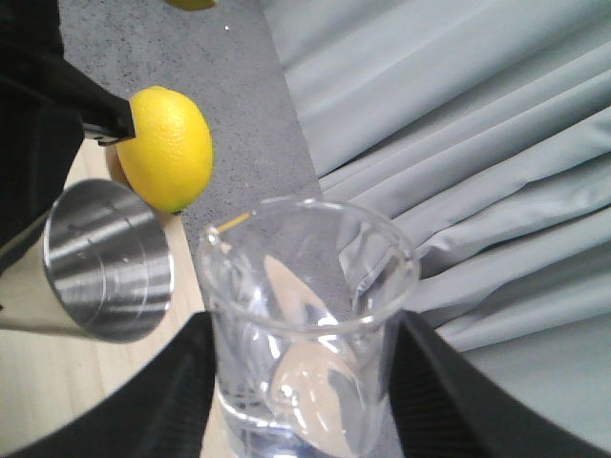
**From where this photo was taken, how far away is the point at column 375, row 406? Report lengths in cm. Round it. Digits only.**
12

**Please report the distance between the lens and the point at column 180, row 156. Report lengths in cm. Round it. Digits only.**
31

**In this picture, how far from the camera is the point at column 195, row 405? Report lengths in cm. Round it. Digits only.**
9

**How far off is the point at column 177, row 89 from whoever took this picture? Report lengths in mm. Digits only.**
473

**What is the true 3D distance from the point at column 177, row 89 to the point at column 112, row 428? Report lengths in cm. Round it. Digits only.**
45

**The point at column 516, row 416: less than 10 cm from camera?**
Yep.

